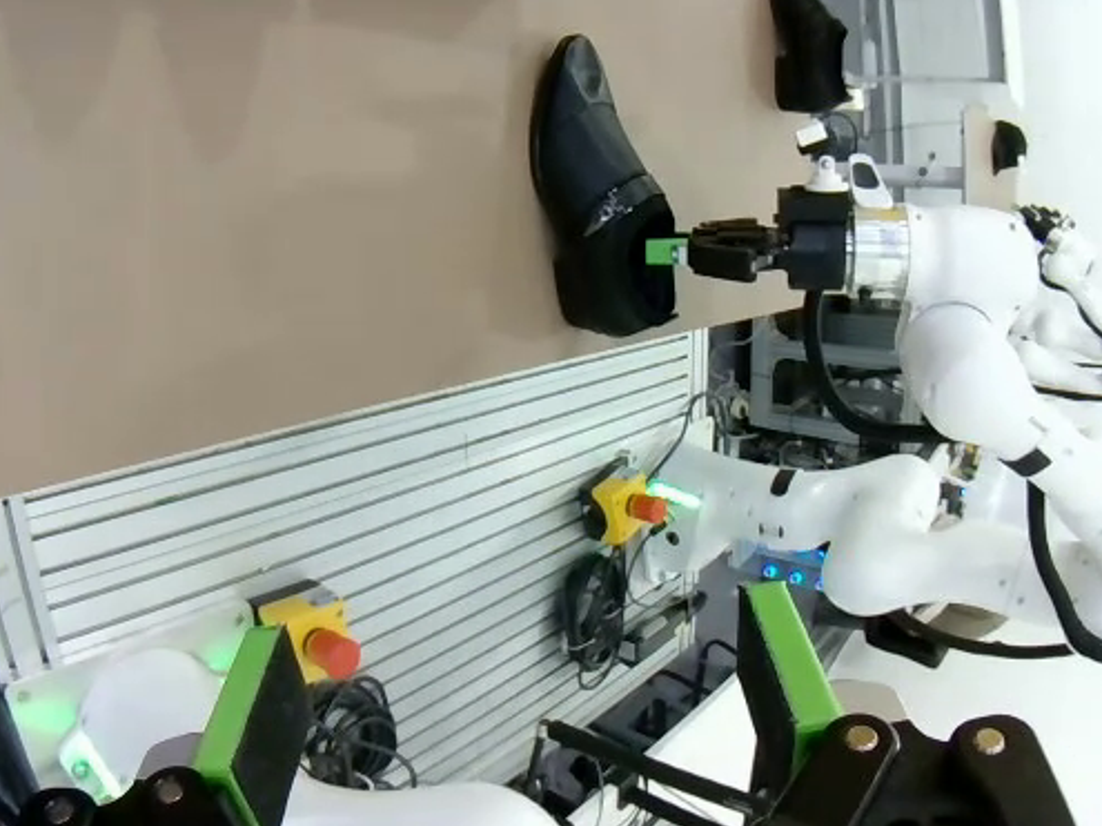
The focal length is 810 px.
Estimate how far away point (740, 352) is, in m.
3.081
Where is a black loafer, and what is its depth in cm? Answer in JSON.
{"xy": [604, 203], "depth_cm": 67.5}
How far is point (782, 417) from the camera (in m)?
2.958
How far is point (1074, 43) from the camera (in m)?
2.942
